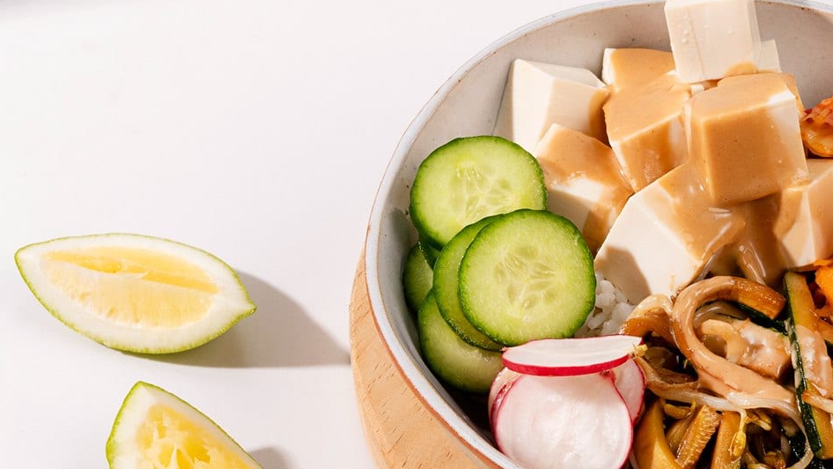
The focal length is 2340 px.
Compare the depth of the radish slice seen at column 564, row 428 and the lemon wedge seen at column 136, row 290; which is closer to the camera? -> the radish slice
Compare the depth of the tofu cube seen at column 664, row 238 and the point at column 169, row 131; which is closer to the camera? -> the tofu cube seen at column 664, row 238
For this image, determine the depth of the cucumber slice seen at column 527, row 278. -> 60.6 cm
If I'm looking through this camera, how far away is the point at column 798, row 182? -> 62.4 cm
depth of the point at column 786, row 238 -> 63.0 cm
Say the depth of the point at column 549, row 129. -> 65.3 cm
Give an estimate of the distance between the cucumber slice seen at column 527, row 278 and the lemon wedge seen at column 136, row 290. -> 13.3 cm
